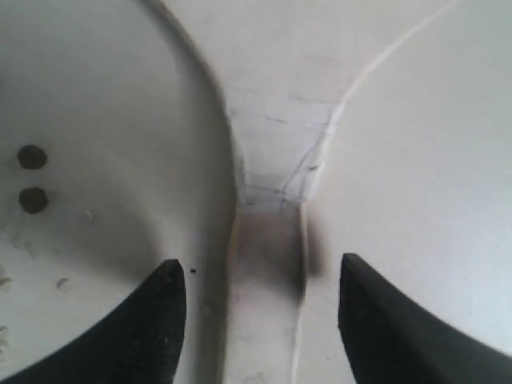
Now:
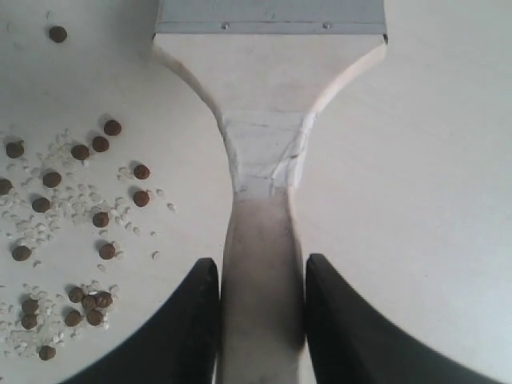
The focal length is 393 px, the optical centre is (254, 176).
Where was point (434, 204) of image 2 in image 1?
[494, 211]
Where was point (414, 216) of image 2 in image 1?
[461, 228]
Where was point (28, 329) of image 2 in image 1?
out of view
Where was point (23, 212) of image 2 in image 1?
out of view
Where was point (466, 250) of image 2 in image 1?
out of view
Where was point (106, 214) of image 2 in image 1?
out of view
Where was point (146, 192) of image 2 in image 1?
[41, 188]
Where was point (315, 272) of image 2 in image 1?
on the gripper
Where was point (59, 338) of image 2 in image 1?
out of view
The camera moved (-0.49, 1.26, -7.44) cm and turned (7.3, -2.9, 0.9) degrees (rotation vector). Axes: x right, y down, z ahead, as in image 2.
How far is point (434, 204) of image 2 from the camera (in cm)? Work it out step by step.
Same point in image 1: (494, 211)
Lens distortion: small
Corrected for the turn = (494, 211) rotated by (-7.3, 2.9, -0.9) degrees = (528, 260)
Disparity in x = 528 - 434 = 94 px
Pixels from centre = 528 - 254 = 274 px
Depth = (focal length * move right - pixels from centre * move ahead) / disparity = (393 * (-0.49) - 274 * (-7.44)) / 94 = (-192.57 - (-2038.56)) / 94 = 1845.99 / 94 = 19.6 cm
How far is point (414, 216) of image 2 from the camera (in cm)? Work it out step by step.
Same point in image 1: (461, 228)
Lens distortion: small
Corrected for the turn = (461, 228) rotated by (-7.3, 2.9, -0.9) degrees = (494, 279)
Disparity in x = 494 - 414 = 80 px
Pixels from centre = 494 - 254 = 240 px
Depth = (focal length * move right - pixels from centre * move ahead) / disparity = (393 * (-0.49) - 240 * (-7.44)) / 80 = (-192.57 - (-1785.6)) / 80 = 1593.03 / 80 = 19.9 cm
